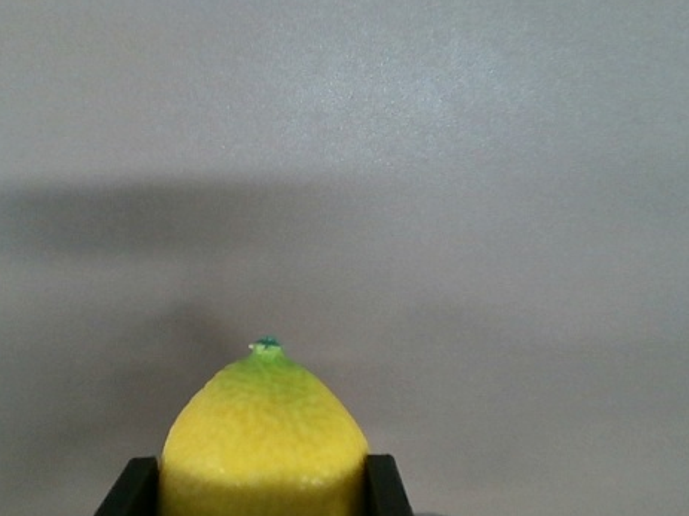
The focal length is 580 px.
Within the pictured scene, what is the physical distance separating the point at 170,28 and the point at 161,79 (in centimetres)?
1.9

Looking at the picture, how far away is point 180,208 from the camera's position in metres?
0.230

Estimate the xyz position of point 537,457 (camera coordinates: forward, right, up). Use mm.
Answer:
(264, 87, -90)

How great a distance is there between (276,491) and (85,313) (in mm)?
149

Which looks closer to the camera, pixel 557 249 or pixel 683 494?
pixel 557 249

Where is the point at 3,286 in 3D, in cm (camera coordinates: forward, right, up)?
(22.9, -14.3, -1.2)

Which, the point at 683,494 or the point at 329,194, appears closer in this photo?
the point at 329,194

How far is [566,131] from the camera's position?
0.239 meters

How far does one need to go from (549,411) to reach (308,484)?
168mm

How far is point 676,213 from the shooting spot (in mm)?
249

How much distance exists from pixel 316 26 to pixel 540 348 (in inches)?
6.43

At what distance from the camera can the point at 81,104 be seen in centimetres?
22.0

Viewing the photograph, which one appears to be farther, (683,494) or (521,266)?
(683,494)

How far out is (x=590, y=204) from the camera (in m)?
0.245

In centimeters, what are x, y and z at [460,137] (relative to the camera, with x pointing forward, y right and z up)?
(23.5, 4.6, 4.8)

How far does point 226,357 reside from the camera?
0.243 metres

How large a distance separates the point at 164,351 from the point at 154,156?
0.269 ft

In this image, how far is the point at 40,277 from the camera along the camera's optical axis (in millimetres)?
230

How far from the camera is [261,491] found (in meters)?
0.122

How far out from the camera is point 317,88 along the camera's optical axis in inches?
8.94

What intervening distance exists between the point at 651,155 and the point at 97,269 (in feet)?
0.760
